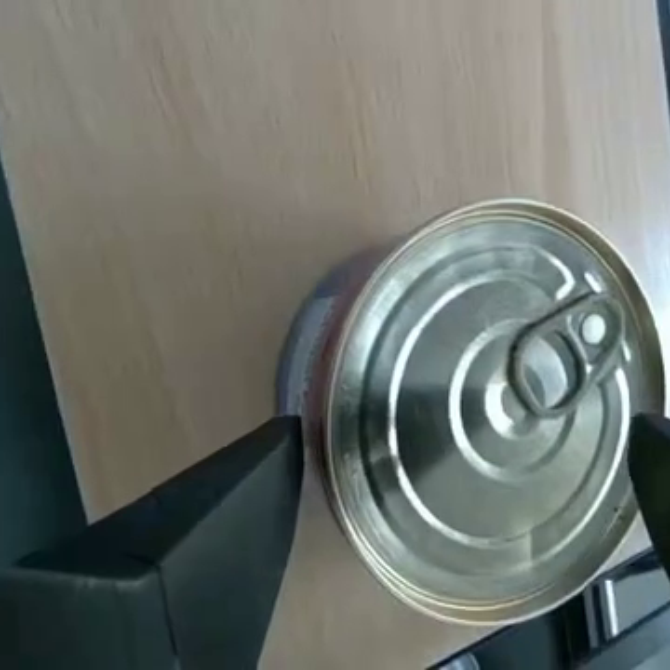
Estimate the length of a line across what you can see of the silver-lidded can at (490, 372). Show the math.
Actual span ~ 8.1 cm
Opposite edges: (431, 617), (532, 201)
Span in the image = sqrt((532 - 431)**2 + (617 - 201)**2) = 428 px
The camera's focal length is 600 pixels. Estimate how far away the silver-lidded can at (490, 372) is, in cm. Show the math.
Distance from the camera = focal length * actual span / span in the image = 600 * 8.1 / 428 = 11.4 cm
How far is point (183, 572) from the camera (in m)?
0.062
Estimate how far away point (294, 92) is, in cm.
14.2
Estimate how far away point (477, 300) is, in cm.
11.6
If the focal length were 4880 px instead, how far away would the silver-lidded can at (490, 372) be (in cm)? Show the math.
Distance from the camera = focal length * actual span / span in the image = 4880 * 8.1 / 428 = 92.4 cm
